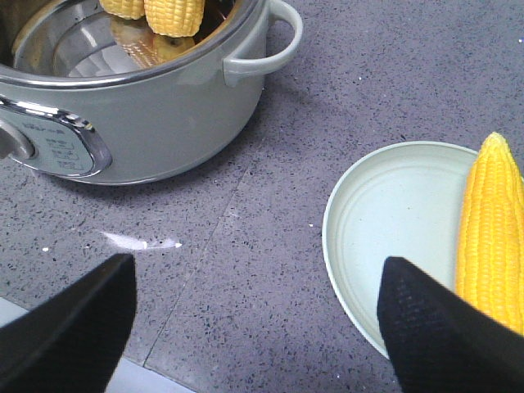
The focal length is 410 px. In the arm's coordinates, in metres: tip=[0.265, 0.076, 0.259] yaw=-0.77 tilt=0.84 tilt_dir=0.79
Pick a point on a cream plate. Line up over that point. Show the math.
Cream plate: pixel (395, 202)
Going straight down, the gripper lands at: (254, 348)
Offset right in the image ≈ 0.121 m
Offset up in the image ≈ 0.120 m
Image right, in the arm's axes = (cos(yaw), sin(yaw)) = (cos(-0.77), sin(-0.77)) = (0.718, -0.696)
Image up, in the arm's axes = (-sin(yaw), cos(yaw)) = (0.696, 0.718)
Move = offset right * image right + offset up * image up = 0.121 * (0.718, -0.696) + 0.120 * (0.696, 0.718) = (0.170, 0.002) m
New position = tip + move = (0.265, 0.076) + (0.170, 0.002) = (0.435, 0.078) m
Length of the move = sqrt(0.170^2 + 0.002^2) = 0.170 m
Already lined up (within 0.02 m)? 0.170 >= 0.02, so no
